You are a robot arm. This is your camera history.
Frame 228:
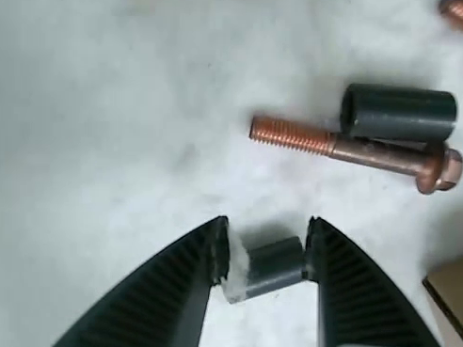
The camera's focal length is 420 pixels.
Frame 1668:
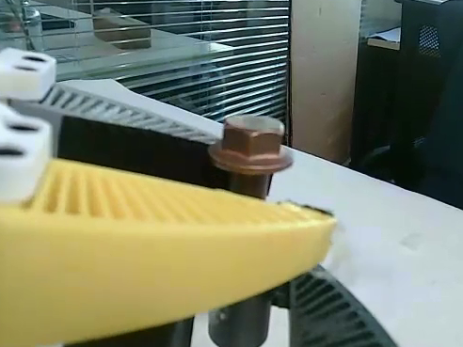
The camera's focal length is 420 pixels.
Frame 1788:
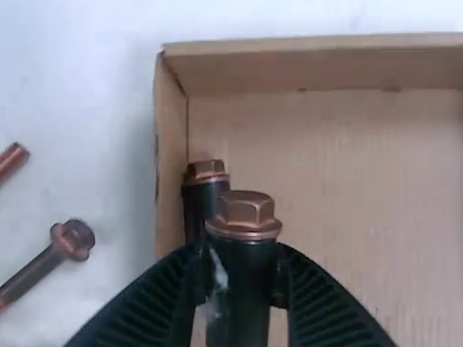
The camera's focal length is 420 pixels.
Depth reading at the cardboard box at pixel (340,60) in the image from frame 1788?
14.4 centimetres
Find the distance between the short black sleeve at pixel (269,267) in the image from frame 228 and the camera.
15.4 centimetres
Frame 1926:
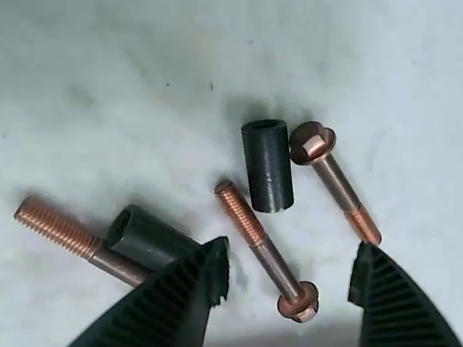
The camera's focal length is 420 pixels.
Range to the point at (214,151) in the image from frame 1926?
16.3 centimetres
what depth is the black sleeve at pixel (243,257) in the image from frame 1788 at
11.8 centimetres
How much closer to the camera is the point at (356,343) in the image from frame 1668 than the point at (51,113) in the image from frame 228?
6.0 centimetres
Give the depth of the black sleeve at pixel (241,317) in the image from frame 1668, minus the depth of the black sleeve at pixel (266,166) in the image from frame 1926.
-3.4 centimetres
